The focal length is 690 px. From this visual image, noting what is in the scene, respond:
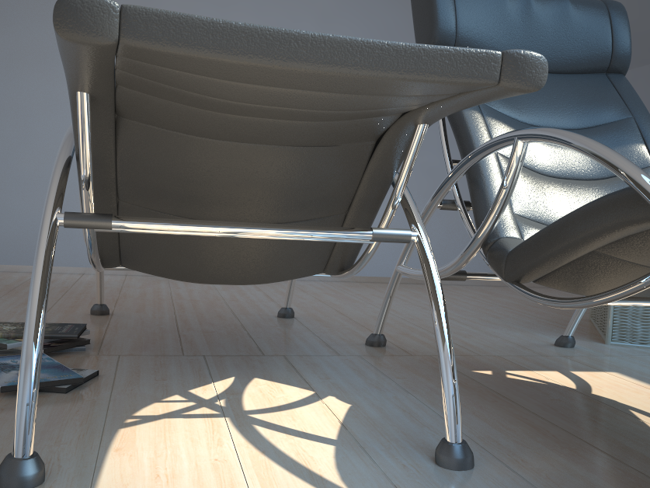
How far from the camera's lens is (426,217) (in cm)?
203

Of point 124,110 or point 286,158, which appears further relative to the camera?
point 286,158

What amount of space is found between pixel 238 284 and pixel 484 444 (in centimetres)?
77

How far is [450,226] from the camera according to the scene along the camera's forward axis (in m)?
4.79

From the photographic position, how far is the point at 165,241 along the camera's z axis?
1.68m

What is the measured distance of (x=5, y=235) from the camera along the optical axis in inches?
162

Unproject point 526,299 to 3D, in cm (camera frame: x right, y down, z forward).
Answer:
(122, 34, 416)

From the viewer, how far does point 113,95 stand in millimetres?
1247

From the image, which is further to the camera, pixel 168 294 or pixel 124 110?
pixel 168 294

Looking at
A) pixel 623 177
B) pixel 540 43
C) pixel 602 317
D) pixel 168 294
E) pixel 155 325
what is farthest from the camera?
pixel 168 294

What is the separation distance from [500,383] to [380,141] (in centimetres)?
87

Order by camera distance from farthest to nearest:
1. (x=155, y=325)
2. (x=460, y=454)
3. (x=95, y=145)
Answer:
(x=155, y=325) → (x=95, y=145) → (x=460, y=454)

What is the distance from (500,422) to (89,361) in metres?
1.14

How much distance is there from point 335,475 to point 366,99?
65 cm

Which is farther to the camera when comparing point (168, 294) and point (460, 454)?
point (168, 294)

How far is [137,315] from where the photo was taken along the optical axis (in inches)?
111

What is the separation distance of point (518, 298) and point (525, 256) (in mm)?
2747

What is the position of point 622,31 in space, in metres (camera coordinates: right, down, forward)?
(0.99, -0.71, 2.29)

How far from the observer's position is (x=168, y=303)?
3186 millimetres

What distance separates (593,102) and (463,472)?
4.56 feet

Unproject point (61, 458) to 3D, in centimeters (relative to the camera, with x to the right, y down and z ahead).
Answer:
(-47, 38, 122)

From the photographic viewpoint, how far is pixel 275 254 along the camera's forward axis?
177 centimetres

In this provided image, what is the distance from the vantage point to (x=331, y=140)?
141 cm
